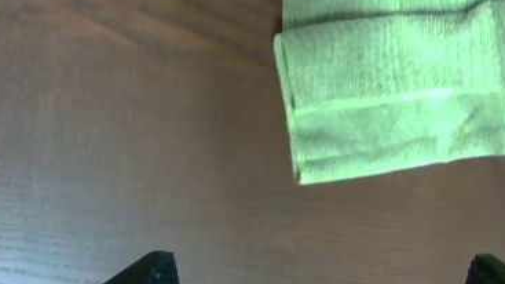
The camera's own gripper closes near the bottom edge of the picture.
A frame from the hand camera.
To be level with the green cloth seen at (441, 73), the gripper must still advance 8.5 inches.
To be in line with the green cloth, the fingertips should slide 3.3 inches right.
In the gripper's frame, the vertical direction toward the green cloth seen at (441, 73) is down.
